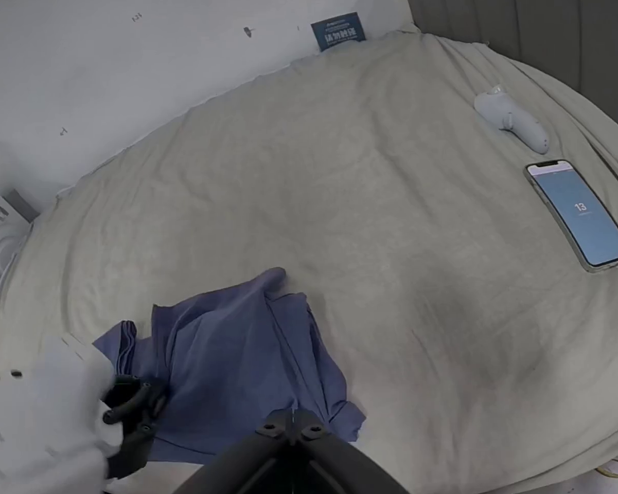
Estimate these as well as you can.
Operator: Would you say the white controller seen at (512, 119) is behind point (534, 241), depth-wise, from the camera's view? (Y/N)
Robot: Y
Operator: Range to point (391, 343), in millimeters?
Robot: roughly 218 millimeters
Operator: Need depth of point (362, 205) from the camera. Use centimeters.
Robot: roughly 32.2 centimeters
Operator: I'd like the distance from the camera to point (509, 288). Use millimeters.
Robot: roughly 206 millimeters
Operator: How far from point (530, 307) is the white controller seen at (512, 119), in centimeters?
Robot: roughly 26.4 centimeters
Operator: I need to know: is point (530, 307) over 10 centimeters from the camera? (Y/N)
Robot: Y
